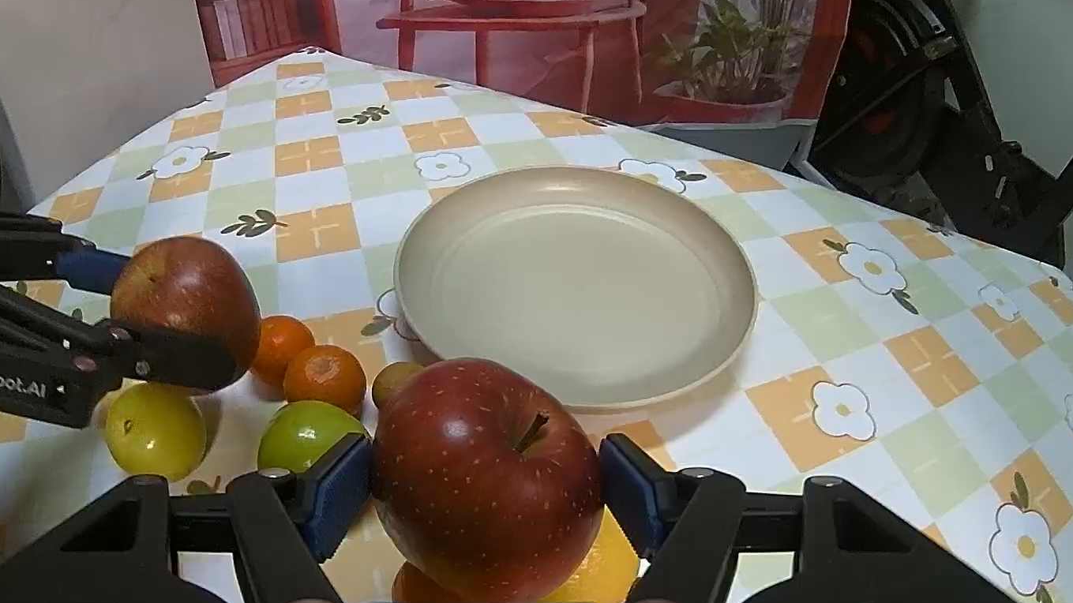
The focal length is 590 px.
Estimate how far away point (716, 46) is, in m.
0.99
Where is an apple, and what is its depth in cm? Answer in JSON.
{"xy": [484, 472], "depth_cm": 11.7}
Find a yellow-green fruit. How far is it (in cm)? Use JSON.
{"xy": [155, 429], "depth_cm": 22.2}
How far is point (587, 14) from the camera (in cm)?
90.2
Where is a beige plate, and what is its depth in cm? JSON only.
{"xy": [598, 283], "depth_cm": 33.0}
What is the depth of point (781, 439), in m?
0.25
